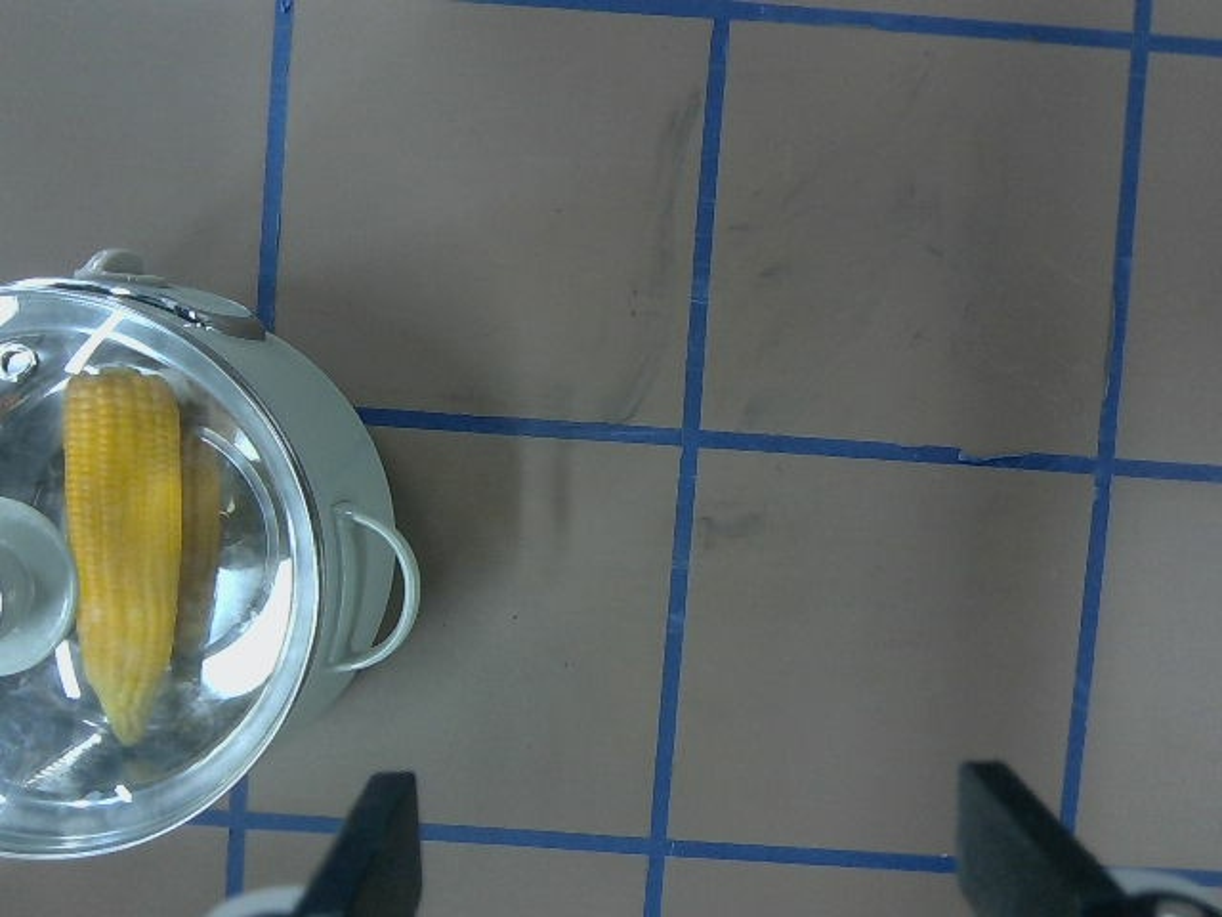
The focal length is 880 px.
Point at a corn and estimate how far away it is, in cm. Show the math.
Pixel: (117, 533)
Edge pixels: (121, 369), (132, 743)
Apparent span = √((132 - 121)² + (743 - 369)²) = 374 px
Real span ≈ 16.8 cm
Distance = focal length · real span / apparent span = 880 · 16.8 / 374 = 39.5 cm
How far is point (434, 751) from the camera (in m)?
0.507
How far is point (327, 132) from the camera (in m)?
0.487
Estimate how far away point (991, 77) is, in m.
0.488
